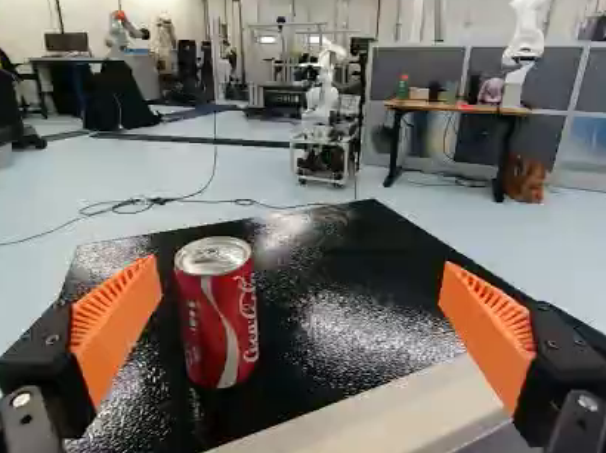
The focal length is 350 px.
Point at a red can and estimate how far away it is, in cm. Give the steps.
Location: (219, 317)
Endpoints: (180, 316), (256, 309)
Size in pixels = √((256 - 180)² + (316 - 309)²) = 76 px
Actual size ≈ 6.6 cm
Distance from the camera = focal length × actual size / size in pixels = 350 × 6.6 / 76 = 30.4 cm
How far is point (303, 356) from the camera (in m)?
0.336
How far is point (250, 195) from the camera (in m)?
2.836
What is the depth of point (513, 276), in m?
1.834
